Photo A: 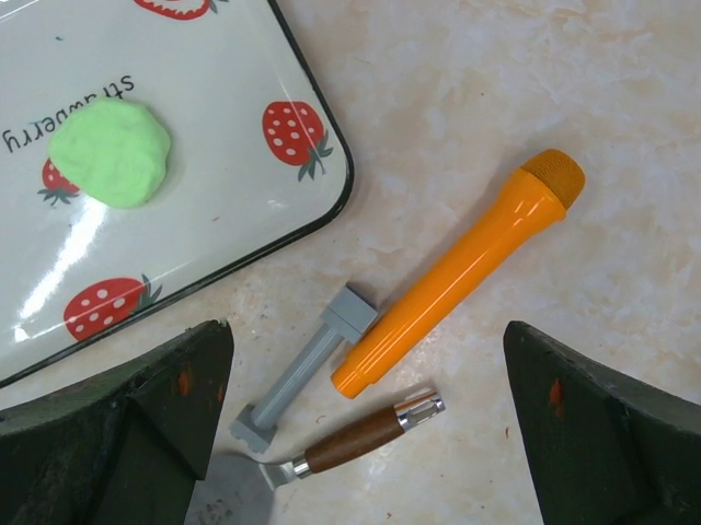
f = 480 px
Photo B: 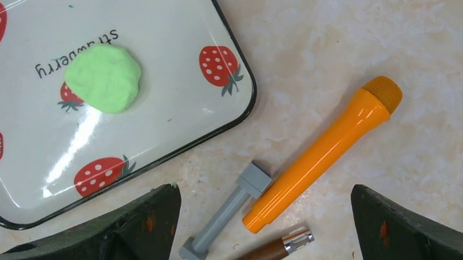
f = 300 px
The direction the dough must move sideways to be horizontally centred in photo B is right.
